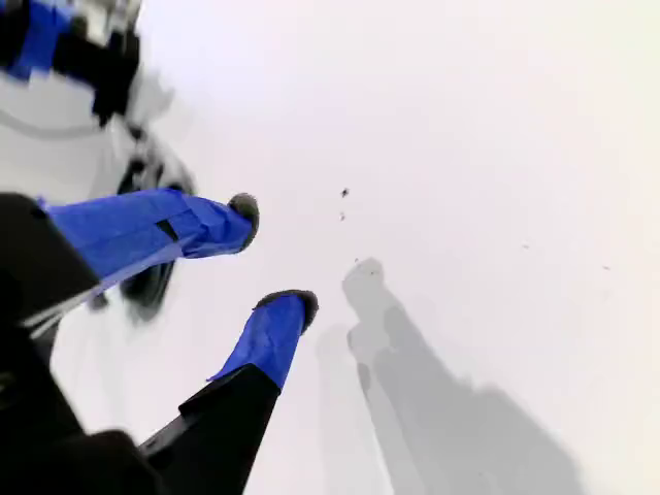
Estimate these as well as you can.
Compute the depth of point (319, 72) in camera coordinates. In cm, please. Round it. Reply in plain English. The camera is separated from point (319, 72) by 20 cm.
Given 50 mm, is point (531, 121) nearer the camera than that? No.
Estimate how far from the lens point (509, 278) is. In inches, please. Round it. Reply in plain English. Measured from the camera, point (509, 278) is 5 in away.
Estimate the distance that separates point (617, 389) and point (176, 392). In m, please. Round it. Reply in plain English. In the real scene, point (617, 389) and point (176, 392) are separated by 0.22 m, point to point.
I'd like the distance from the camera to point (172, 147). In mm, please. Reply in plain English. The distance from the camera to point (172, 147) is 327 mm.
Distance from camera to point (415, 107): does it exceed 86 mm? Yes.
